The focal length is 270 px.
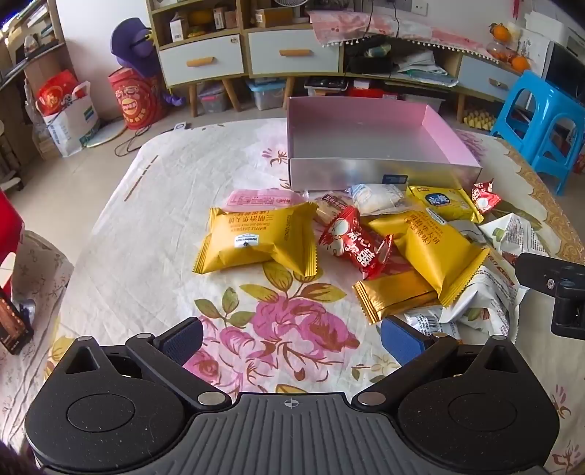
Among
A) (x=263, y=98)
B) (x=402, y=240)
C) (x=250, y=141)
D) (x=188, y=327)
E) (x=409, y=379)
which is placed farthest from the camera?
(x=263, y=98)

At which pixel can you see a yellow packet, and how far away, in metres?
(255, 238), 0.234 metres

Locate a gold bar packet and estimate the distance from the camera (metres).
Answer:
(396, 294), 0.218 metres

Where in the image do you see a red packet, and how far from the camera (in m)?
(353, 242), 0.244 m

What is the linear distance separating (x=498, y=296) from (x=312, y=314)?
0.167 m

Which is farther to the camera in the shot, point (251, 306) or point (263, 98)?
point (263, 98)

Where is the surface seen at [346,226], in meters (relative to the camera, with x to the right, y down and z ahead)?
(0.051, -0.025, 0.257)

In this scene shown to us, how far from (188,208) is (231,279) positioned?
126mm

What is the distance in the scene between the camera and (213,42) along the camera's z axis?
2.737ft

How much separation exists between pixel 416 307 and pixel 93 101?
191.4 cm

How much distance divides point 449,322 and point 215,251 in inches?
8.68

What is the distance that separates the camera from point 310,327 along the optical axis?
0.229 meters

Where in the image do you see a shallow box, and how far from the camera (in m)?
(365, 171), 0.298 m

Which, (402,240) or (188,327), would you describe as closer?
(188,327)

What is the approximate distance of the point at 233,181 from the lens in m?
0.350

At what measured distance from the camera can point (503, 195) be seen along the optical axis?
318mm

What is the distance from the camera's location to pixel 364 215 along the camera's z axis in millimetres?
249

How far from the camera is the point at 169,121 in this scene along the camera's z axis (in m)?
1.168

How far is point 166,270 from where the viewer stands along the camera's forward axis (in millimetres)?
271

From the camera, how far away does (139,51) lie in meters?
0.840

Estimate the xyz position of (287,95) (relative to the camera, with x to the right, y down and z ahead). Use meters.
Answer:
(-0.025, -0.718, 1.102)
